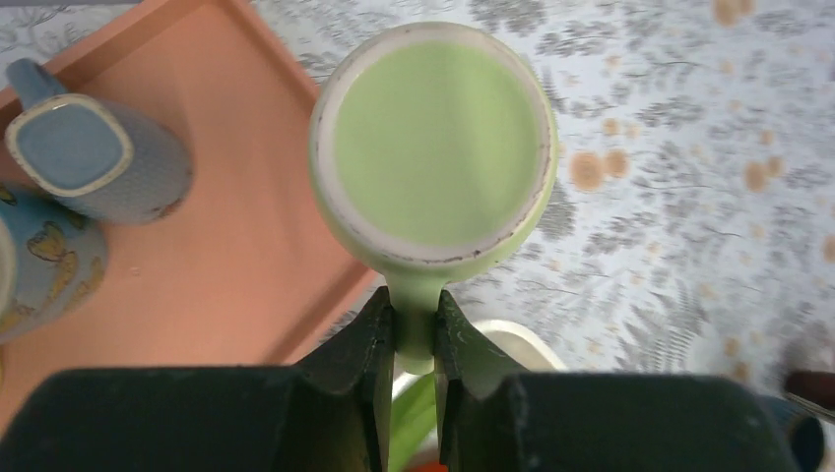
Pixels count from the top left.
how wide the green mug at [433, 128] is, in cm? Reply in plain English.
The green mug at [433, 128] has a width of 5.8 centimetres.

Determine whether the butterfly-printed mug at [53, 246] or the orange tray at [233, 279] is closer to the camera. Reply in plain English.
Checking the butterfly-printed mug at [53, 246] against the orange tray at [233, 279], the one with less depth is the butterfly-printed mug.

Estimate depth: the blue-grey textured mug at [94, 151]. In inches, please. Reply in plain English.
In this image, the depth of the blue-grey textured mug at [94, 151] is roughly 7.5 inches.

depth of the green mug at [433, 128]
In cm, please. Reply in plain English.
From where the picture was taken, the green mug at [433, 128] is about 9.8 centimetres away.

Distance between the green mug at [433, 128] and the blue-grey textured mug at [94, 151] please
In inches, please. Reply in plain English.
The real-world distance between the green mug at [433, 128] and the blue-grey textured mug at [94, 151] is approximately 7.0 inches.

